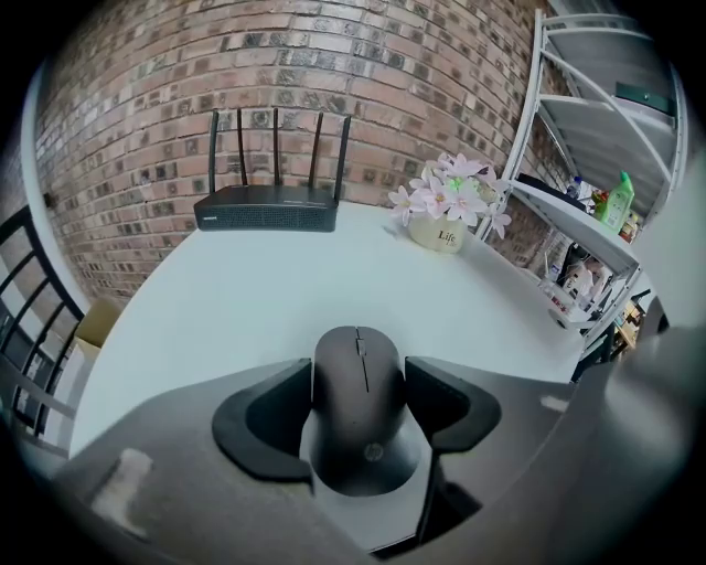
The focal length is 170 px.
**Of the two, the black computer mouse located at (359, 425) and the surface at (489, 306), which is closest to the camera? Tell me briefly.**
The black computer mouse located at (359, 425), it seems.

**Of the two, the surface at (274, 373) and the surface at (250, 329), which is closest to the camera? Tell me briefly.**
The surface at (274, 373), it seems.

**Of the two, the surface at (275, 187) and the surface at (388, 381), which is closest to the camera? Tell me briefly.**
The surface at (388, 381), it seems.

**Of the two, the surface at (444, 318) and the surface at (392, 352), which is closest to the camera? Tell me briefly.**
The surface at (392, 352), it seems.

**Work out how far the black computer mouse located at (359, 425) is from the surface at (388, 381). Answer in a sentence.**
The distance is about 28 mm.

**I'm wondering how far the surface at (250, 329) is from the surface at (444, 318). Answer in a sentence.**
I'd say 174 mm.

